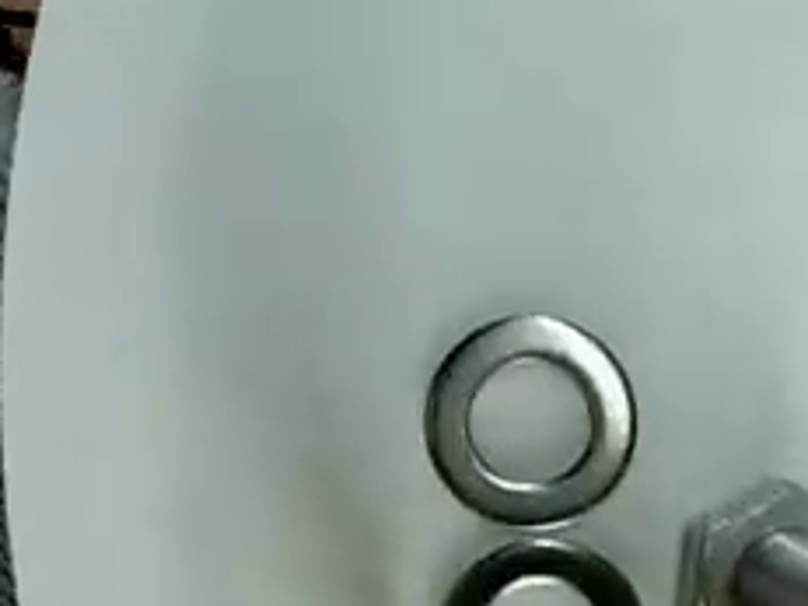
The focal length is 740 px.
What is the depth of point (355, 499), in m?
0.129
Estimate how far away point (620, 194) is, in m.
0.134
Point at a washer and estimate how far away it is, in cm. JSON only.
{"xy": [547, 338], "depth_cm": 12.9}
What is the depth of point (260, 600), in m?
0.127
